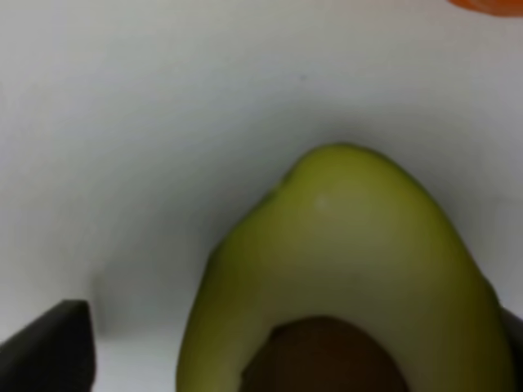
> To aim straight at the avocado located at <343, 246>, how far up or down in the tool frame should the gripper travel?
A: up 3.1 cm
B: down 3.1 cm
A
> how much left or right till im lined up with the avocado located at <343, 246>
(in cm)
Right 1.0 cm
